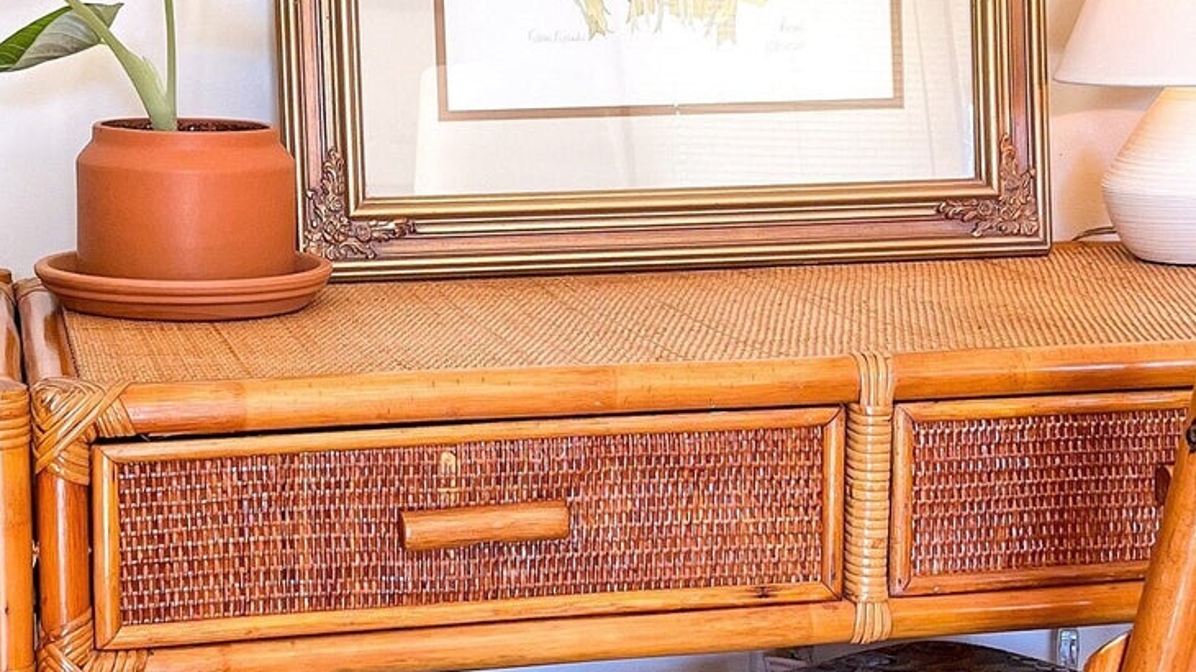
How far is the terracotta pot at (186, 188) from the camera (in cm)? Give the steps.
Endpoints: (76, 195), (296, 195)
Actual size ≈ 16.3 cm
Size in pixels = 296 - 76 = 220 px
Focal length ≈ 2250 px
Distance = focal length · actual size / size in pixels = 2250 · 16.3 / 220 = 166.7 cm
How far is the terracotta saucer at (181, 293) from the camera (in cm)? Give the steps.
Endpoints: (38, 278), (330, 278)
Actual size ≈ 21.7 cm
Size in pixels = 330 - 38 = 292 px
Distance = focal length · actual size / size in pixels = 2250 · 21.7 / 292 = 167.2 cm
